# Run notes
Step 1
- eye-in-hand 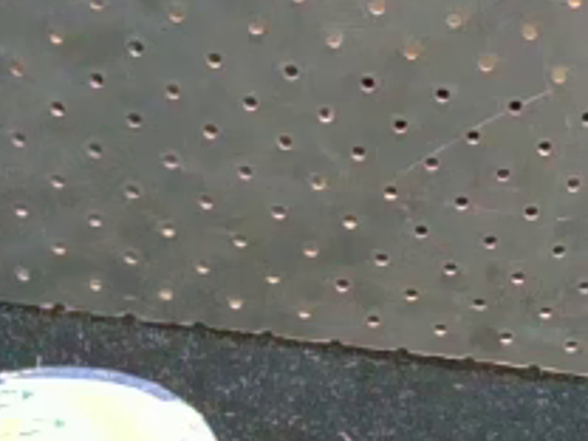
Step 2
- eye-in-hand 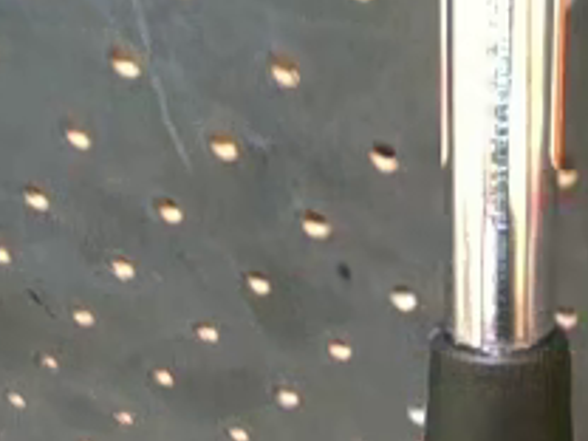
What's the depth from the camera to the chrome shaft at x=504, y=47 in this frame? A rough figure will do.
Around 0.08 m.
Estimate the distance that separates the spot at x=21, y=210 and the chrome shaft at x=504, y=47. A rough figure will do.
~0.13 m
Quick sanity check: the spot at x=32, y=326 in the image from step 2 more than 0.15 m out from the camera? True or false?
true
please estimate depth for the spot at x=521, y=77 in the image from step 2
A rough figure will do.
0.08 m or so.
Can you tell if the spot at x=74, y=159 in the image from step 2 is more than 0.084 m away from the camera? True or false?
true
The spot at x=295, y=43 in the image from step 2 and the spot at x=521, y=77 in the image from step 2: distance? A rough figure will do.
Estimated: 0.07 m.
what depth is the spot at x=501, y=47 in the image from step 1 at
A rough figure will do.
0.31 m or so.
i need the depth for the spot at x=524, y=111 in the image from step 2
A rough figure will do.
It's 0.08 m away.
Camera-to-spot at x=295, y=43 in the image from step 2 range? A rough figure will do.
Estimated at 0.14 m.
